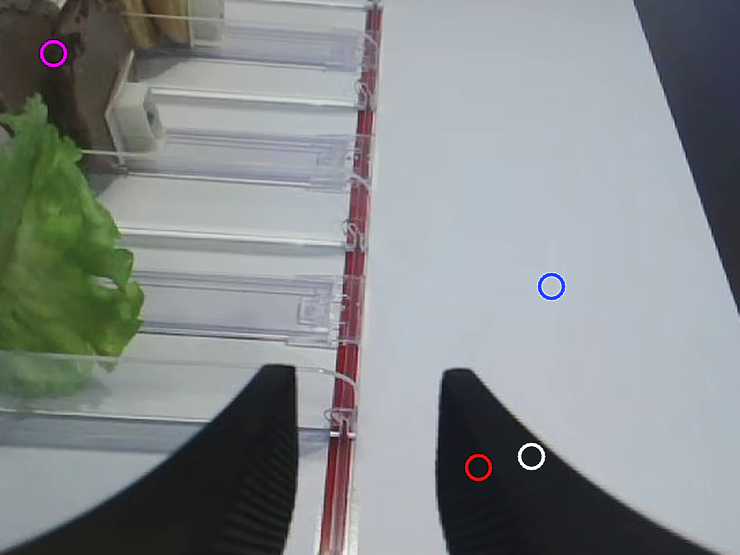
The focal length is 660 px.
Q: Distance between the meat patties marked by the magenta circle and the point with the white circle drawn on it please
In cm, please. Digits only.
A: 31.3
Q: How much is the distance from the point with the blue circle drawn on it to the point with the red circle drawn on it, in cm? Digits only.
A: 27.9
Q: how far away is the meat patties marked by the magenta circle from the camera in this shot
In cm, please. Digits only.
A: 31.5
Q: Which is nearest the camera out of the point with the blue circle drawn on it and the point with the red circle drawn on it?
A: point with the red circle drawn on it
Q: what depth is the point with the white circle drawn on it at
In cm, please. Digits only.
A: 8.7
